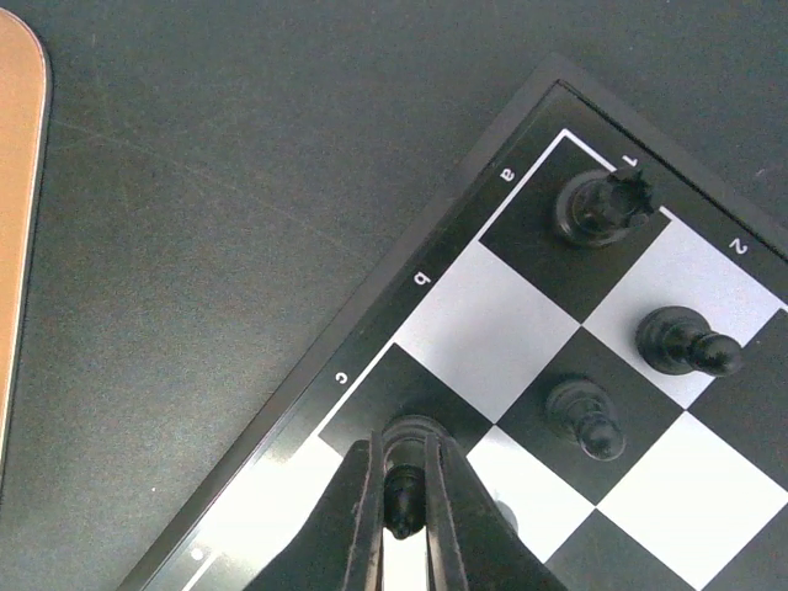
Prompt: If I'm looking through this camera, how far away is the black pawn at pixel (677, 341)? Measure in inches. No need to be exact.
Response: 4 inches.

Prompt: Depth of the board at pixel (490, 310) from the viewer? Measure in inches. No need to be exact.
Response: The board at pixel (490, 310) sits about 5 inches away.

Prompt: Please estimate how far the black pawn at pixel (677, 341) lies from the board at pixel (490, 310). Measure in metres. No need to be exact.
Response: Just about 0.04 metres.

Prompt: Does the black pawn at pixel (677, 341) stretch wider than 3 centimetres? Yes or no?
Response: No

